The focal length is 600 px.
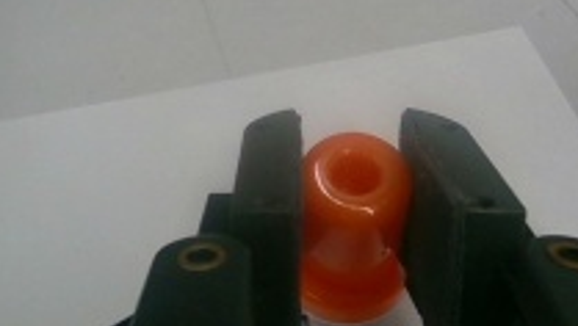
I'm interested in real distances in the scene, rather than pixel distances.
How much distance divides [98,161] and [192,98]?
27mm

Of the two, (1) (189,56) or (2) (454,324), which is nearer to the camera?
(2) (454,324)

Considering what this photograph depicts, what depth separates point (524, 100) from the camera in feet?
0.463

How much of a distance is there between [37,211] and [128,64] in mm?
44

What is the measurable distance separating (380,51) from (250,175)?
0.081 m

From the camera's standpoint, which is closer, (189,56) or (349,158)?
(349,158)

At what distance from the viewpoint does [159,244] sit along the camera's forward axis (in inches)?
4.98

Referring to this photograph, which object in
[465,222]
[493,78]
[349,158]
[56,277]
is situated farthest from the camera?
[493,78]

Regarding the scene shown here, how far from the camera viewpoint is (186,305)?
0.062 m

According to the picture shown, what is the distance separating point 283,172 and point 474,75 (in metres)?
0.082

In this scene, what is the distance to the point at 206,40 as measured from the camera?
0.158 meters

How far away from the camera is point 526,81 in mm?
144

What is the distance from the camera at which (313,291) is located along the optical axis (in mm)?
96

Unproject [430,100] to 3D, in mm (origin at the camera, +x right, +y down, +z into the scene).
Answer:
(34, -15, 143)

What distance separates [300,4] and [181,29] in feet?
0.108

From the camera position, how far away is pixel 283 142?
91mm

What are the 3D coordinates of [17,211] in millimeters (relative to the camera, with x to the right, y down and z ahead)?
(-59, 10, 132)

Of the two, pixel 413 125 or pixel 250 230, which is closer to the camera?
pixel 250 230

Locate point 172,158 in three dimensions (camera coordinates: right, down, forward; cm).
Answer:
(-2.6, -0.1, 13.7)

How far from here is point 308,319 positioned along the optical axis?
9.9 cm

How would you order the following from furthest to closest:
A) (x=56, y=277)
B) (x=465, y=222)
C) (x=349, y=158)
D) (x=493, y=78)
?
(x=493, y=78) > (x=56, y=277) > (x=349, y=158) > (x=465, y=222)

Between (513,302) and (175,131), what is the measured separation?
90mm

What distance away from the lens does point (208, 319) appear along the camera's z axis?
0.198 feet
